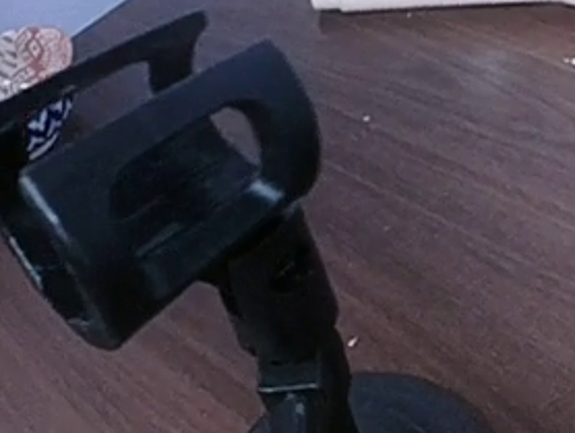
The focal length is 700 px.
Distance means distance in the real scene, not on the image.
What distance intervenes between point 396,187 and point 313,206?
4.7cm

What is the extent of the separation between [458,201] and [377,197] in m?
0.044

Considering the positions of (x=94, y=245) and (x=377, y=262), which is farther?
(x=377, y=262)

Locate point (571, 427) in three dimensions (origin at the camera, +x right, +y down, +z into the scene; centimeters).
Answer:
(11.9, 9.2, 27.5)

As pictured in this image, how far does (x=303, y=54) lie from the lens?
18.69 inches

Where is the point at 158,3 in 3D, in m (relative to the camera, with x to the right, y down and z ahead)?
(-0.110, -0.176, 0.562)

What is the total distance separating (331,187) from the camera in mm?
392

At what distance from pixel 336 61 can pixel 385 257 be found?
168 millimetres

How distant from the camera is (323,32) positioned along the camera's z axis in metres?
0.488

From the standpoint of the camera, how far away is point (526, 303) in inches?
12.55

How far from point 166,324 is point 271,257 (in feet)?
0.757

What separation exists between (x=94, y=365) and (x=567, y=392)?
0.750 ft

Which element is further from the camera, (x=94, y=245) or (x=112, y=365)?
(x=112, y=365)

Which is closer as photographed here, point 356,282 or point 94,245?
point 94,245

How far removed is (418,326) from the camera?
0.324 m

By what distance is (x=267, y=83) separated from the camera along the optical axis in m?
0.106

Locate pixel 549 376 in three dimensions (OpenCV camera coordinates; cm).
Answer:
(11.5, 7.3, 29.3)

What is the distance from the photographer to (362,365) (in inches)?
12.51

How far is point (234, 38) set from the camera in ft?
1.656

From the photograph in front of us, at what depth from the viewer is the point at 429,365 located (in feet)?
1.019

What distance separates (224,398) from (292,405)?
0.572ft
